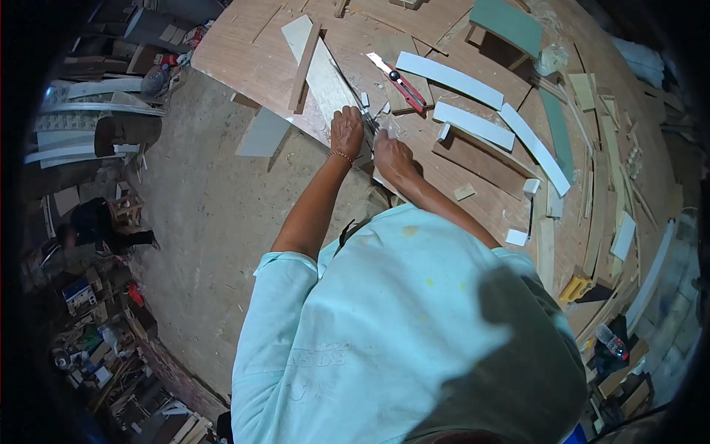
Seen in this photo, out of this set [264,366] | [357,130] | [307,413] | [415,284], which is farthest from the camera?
[357,130]

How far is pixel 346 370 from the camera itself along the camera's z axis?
163 mm

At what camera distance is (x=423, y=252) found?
27.5cm

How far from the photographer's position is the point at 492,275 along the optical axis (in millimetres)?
221

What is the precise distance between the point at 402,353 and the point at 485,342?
7.7 centimetres

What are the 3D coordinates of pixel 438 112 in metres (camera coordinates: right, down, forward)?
(0.158, -0.261, 0.441)

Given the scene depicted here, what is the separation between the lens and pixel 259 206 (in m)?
1.380

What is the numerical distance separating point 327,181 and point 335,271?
158mm

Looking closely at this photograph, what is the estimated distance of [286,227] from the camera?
0.984 feet

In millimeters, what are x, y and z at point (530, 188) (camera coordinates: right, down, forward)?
(366, -93, 410)

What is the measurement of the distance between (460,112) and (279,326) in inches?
20.83

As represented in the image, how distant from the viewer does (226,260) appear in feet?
4.895

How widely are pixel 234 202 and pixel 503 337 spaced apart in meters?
1.670

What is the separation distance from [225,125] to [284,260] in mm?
1622

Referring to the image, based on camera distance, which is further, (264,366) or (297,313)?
(297,313)

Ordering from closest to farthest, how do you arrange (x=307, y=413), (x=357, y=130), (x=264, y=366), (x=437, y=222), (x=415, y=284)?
(x=307, y=413)
(x=264, y=366)
(x=415, y=284)
(x=437, y=222)
(x=357, y=130)

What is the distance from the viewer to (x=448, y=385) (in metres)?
0.143

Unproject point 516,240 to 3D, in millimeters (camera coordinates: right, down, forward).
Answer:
(380, 28, 491)

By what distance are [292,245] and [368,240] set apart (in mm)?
105

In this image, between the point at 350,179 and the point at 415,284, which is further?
the point at 350,179

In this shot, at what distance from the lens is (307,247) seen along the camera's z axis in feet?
0.989

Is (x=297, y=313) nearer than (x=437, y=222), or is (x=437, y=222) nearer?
(x=297, y=313)

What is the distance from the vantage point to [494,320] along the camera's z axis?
0.594 ft
